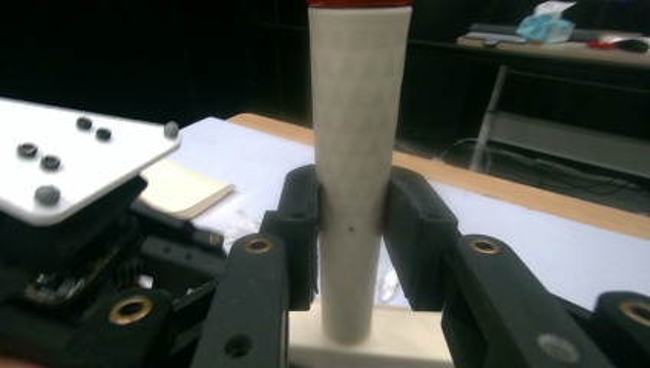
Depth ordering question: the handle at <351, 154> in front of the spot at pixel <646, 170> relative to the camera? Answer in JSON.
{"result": true}
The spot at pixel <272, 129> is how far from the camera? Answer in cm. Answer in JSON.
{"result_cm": 67.7}
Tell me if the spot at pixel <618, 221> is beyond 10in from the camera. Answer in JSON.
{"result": true}
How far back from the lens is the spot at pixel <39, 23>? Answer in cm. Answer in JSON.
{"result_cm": 86.1}
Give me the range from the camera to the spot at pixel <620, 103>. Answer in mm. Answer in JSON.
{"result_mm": 1322}
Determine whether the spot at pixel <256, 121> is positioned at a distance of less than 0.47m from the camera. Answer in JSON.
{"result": false}
